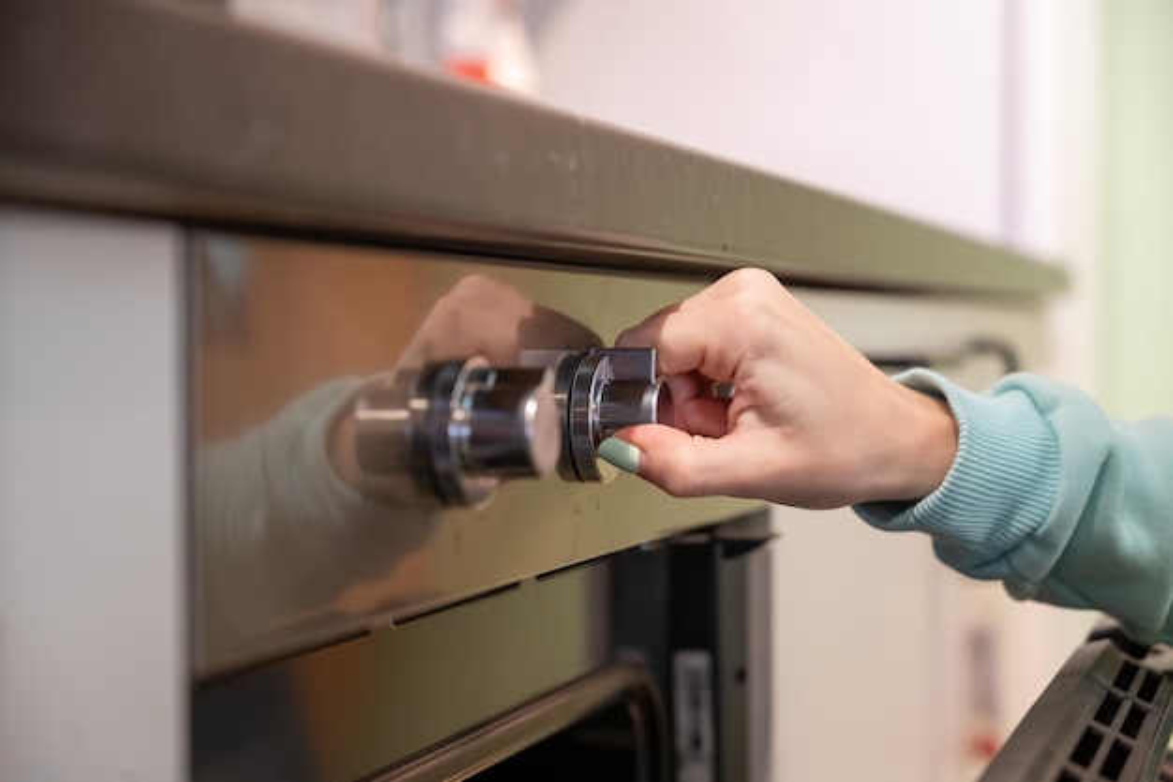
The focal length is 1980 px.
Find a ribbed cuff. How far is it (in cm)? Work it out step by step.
Location: (982, 481)
Endpoints: (956, 569), (1009, 389)
Span in the image = √((1009 - 956)² + (569 - 389)²) = 188 px
Real span ≈ 9.5 cm
Distance = focal length · real span / span in the image = 1980 · 9.5 / 188 = 100.1 cm
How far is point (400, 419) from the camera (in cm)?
73.5
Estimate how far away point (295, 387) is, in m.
0.70
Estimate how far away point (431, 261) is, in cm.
75.7
